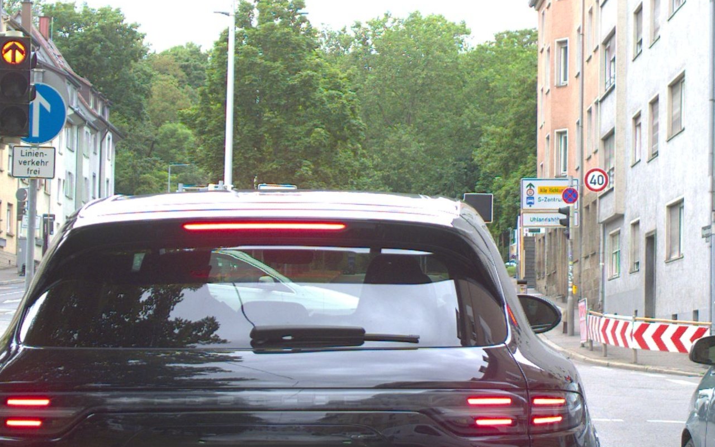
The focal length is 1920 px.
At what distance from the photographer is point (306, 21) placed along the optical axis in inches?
2480

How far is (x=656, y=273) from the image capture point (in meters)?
47.1

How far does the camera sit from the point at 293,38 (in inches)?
2425

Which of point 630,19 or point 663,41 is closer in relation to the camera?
point 663,41

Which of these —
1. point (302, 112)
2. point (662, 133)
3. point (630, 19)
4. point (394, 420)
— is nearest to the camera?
point (394, 420)

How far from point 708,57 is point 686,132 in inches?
128

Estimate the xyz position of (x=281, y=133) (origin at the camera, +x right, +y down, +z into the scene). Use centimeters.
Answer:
(-245, -286, 6166)

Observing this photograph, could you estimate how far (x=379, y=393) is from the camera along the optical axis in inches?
191

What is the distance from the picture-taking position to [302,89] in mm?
61315

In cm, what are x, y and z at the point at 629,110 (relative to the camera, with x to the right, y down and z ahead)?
(735, -302, 5172)

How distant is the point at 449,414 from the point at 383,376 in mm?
213

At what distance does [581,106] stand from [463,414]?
60.2 m

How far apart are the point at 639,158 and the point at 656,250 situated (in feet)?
13.4

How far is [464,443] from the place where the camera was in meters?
4.91

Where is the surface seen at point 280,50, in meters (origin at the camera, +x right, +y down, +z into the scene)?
(-2.56, -5.70, 63.75)

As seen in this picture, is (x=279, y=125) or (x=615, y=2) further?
(x=279, y=125)

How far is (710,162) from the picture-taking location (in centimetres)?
3934

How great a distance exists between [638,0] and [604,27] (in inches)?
367

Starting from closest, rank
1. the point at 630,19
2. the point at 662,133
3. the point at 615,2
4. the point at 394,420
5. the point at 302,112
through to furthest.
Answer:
the point at 394,420, the point at 662,133, the point at 630,19, the point at 615,2, the point at 302,112

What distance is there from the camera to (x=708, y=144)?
39.6 m

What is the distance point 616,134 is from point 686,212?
11.3 m

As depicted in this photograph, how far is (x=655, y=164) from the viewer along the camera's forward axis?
157ft
